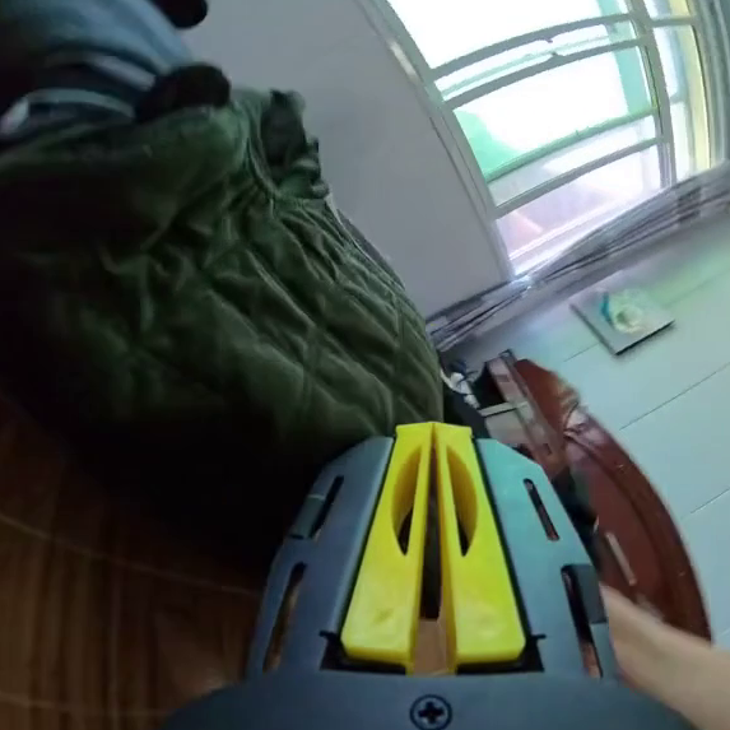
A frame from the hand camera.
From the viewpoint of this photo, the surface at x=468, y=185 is 1.99 m away.
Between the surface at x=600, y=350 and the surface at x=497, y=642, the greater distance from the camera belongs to the surface at x=600, y=350.
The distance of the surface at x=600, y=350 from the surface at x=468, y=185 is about 1.39 m.
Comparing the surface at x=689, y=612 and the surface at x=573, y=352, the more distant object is the surface at x=573, y=352.
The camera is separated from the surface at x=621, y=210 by 2.20 m.
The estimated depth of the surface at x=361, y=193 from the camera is 1.92 m.
